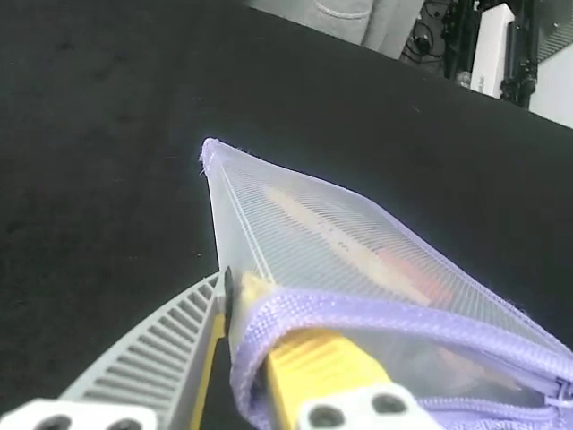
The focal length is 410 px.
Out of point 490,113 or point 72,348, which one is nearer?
point 72,348

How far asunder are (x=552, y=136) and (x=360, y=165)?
0.190 meters

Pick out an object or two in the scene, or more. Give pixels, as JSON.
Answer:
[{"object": "purple-trimmed pouch", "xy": [340, 243]}]

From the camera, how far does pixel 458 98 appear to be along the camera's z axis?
1.186ft

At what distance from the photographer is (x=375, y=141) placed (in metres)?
0.341

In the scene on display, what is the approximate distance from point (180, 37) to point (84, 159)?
12.2 centimetres

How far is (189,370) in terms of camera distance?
0.295 ft

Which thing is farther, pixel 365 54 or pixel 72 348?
pixel 365 54

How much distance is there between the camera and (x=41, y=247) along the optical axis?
10.93 inches

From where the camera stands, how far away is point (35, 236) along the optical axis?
27.8 cm

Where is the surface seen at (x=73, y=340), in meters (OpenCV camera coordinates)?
(-0.134, 0.088, 0.272)

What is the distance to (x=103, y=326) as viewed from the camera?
0.908 feet

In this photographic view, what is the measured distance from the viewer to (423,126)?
1.153ft

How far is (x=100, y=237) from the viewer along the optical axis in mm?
286

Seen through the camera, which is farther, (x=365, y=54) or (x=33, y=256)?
(x=365, y=54)

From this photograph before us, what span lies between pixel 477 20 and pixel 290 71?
3.350 feet

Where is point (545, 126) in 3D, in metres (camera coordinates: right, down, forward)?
(0.247, -0.075, 0.372)

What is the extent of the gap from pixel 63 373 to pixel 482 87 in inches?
43.25
